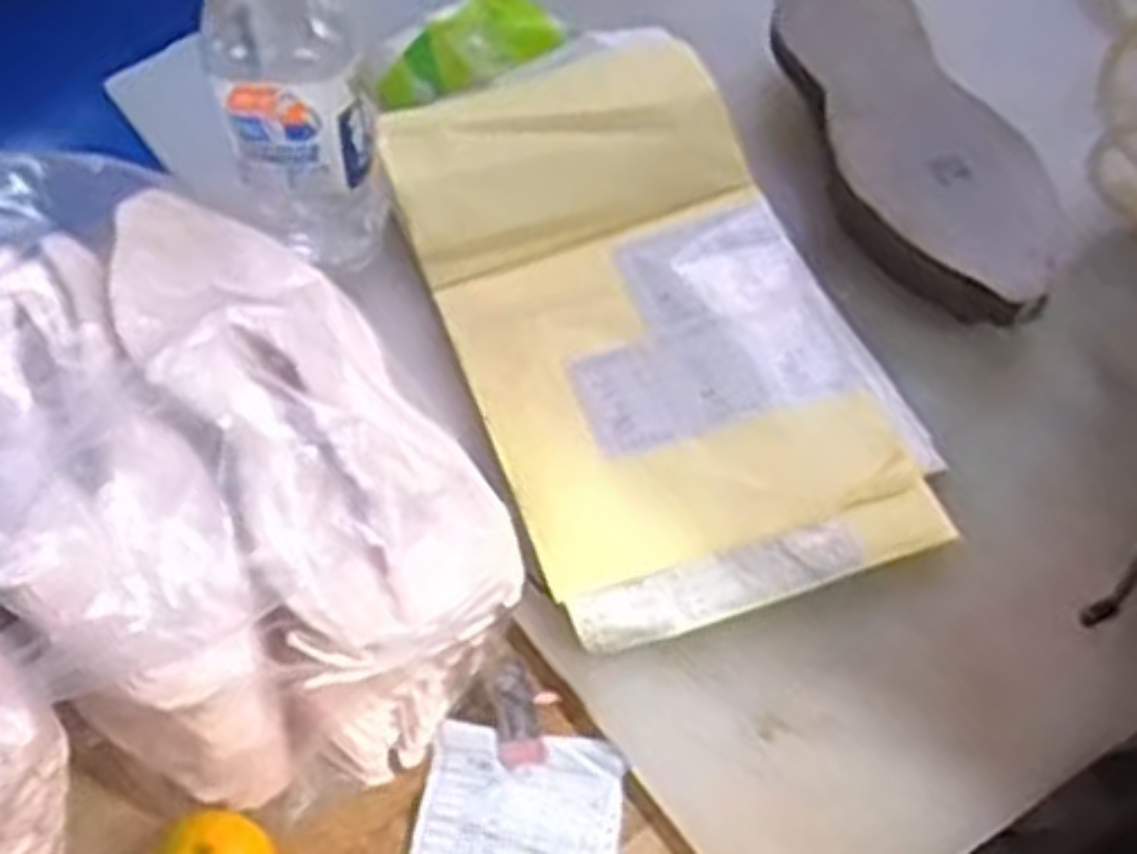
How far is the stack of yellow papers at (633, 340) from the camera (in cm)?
81.8
